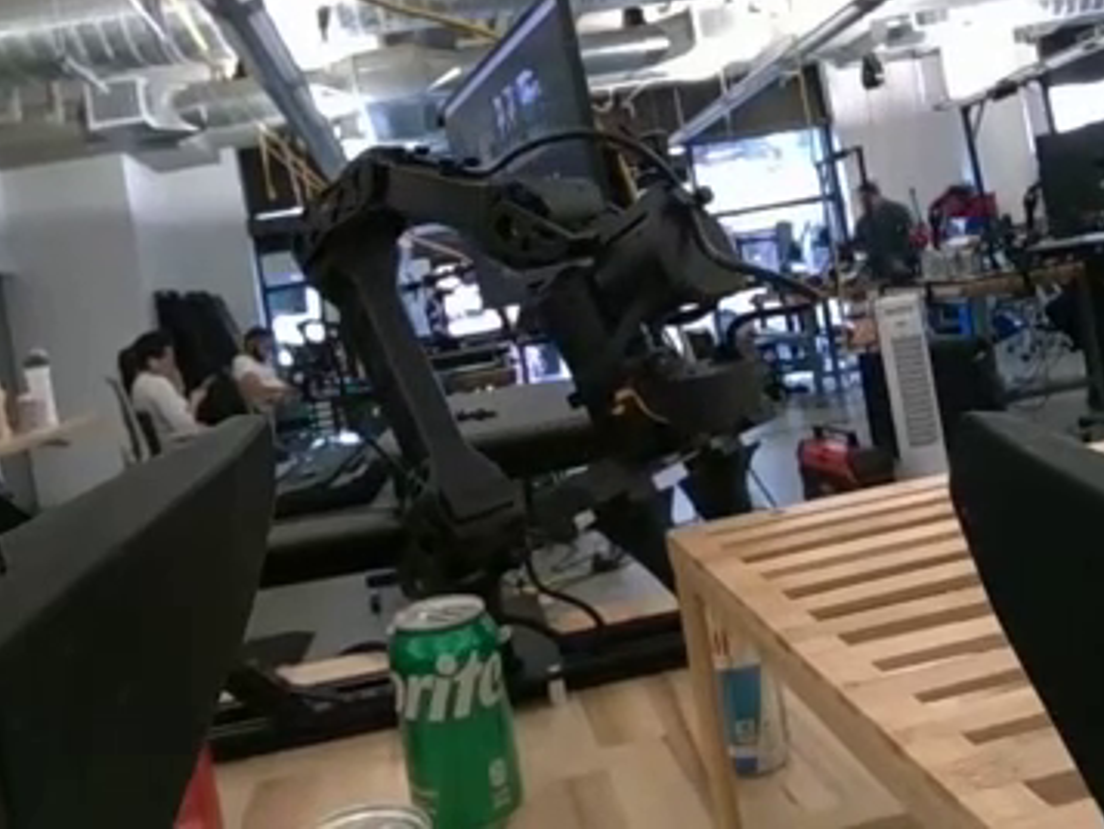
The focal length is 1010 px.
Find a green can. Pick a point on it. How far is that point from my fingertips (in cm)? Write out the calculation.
Where the fingertips would meet: pixel (629, 454), depth ~ 10.9 cm
Green can: pixel (446, 660), depth ~ 55.9 cm
Forward = object depth - fingertip depth = 55.9 - 10.9 = 45.0 cm
Right of the fingertips ~ -5.8 cm
Down from the fingertips ~ 19.1 cm
Total distance = sqrt(forward**2 + right**2 + down**2) = sqrt(45.0**2 + (-5.8)**2 + 19.1**2) = 49.2 cm
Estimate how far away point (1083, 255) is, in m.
4.370
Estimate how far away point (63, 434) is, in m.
3.194
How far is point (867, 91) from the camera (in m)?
5.585
